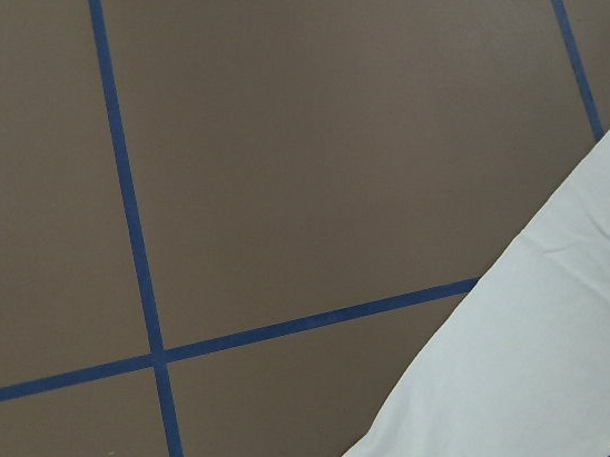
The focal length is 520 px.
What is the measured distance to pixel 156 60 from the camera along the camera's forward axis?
1.436 ft

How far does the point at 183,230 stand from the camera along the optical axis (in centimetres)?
41.4

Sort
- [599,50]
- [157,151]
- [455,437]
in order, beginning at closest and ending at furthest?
[455,437] → [157,151] → [599,50]

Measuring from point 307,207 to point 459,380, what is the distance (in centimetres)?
18.3

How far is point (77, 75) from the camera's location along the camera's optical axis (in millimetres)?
432

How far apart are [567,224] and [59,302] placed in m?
0.41

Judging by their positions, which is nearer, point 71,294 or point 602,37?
point 71,294

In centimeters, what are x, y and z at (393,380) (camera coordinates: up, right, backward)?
(-11.9, 6.9, -40.0)

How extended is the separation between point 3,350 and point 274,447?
0.704 feet

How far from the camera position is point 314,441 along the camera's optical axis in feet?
1.28

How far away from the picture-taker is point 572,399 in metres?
0.40

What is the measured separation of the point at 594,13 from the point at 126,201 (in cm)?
44.5

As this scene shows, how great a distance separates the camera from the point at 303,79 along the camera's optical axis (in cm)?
44.1

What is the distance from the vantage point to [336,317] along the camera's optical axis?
40.7 cm

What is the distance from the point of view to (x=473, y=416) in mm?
396

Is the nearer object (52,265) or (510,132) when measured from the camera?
(52,265)

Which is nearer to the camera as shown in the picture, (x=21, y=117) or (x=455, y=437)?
(x=455, y=437)

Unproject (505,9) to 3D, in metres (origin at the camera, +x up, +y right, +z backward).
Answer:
(0.197, 0.180, -0.462)

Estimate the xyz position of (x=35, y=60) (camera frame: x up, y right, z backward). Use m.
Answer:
(0.137, -0.220, -0.433)

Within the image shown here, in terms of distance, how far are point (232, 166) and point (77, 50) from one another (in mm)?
160

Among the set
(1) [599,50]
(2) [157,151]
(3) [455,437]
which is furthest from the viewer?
(1) [599,50]

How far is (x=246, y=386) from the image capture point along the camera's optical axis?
0.40m

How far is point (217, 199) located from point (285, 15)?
0.17m
